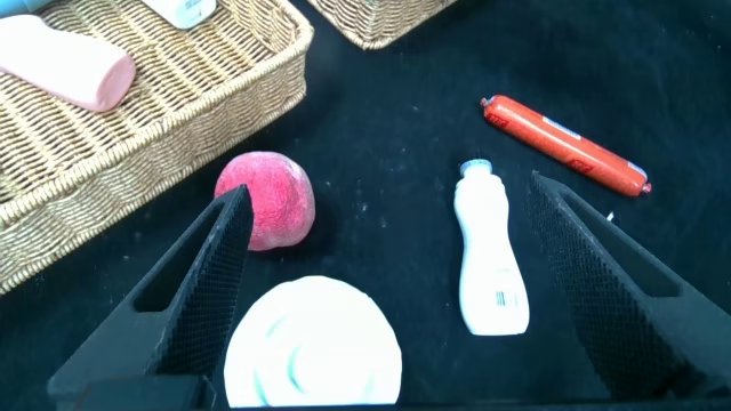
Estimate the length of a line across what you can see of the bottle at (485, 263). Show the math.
Actual size ≈ 13.8 cm
Opposite edges: (465, 162), (500, 334)
Apparent size = √((500 - 465)² + (334 - 162)²) = 176 px
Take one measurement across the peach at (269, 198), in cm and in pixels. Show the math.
Actual size ≈ 6.8 cm
Opposite edges: (240, 155), (298, 242)
Apparent size = √((298 - 240)² + (242 - 155)²) = 105 px
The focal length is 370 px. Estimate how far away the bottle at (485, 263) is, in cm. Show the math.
Depth = focal length × actual size / apparent size = 370 × 13.8 / 176 = 29.0 cm
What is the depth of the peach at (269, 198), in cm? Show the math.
Depth = focal length × actual size / apparent size = 370 × 6.8 / 105 = 24.0 cm
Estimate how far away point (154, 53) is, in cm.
32.0
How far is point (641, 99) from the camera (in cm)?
41.2
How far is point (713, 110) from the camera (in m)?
0.422
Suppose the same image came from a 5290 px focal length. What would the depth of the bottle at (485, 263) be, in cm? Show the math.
Depth = focal length × actual size / apparent size = 5290 × 13.8 / 176 = 414.8 cm
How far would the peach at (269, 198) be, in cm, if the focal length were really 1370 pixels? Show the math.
Depth = focal length × actual size / apparent size = 1370 × 6.8 / 105 = 88.7 cm
